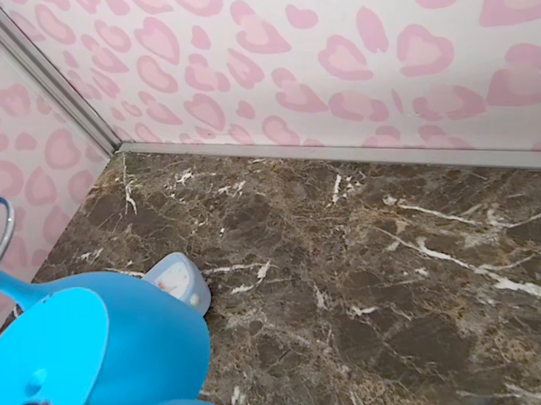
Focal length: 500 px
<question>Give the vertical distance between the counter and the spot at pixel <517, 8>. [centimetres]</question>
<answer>15.5 cm</answer>
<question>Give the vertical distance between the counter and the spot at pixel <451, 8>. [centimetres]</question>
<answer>16.5 cm</answer>
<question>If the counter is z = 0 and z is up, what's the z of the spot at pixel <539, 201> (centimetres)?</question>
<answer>0.0 cm</answer>
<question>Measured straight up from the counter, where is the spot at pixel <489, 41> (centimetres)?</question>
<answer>12.5 cm</answer>
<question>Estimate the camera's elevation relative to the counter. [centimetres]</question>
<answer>45.1 cm</answer>
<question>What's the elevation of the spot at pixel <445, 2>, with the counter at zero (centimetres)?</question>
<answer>17.1 cm</answer>
